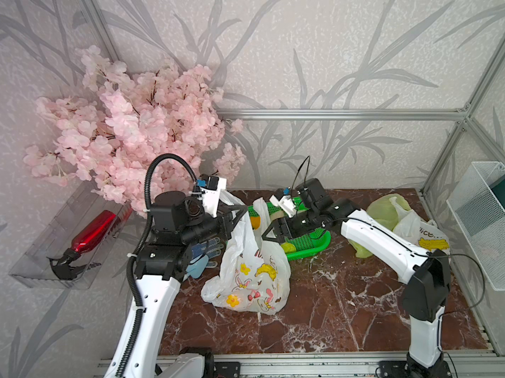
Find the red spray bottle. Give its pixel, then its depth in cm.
(66, 268), 59.7 cm
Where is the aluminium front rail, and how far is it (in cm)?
(476, 375), 76.4 cm
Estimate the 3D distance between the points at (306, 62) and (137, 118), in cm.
58.3
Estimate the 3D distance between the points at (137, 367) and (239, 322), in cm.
48.9
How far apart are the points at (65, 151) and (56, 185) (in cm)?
7.6
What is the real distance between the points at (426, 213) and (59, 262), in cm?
126.9
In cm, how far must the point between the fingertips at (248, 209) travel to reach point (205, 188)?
13.5
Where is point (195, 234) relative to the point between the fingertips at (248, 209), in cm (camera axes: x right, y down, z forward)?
-9.6, 5.4, -11.1
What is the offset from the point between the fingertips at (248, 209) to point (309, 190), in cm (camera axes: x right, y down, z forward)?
15.3, -4.5, -1.9
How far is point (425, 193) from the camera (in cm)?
125.9
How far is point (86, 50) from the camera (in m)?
0.612
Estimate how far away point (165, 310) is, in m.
0.450
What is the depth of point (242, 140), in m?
1.073
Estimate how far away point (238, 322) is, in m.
0.852
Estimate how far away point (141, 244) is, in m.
0.504
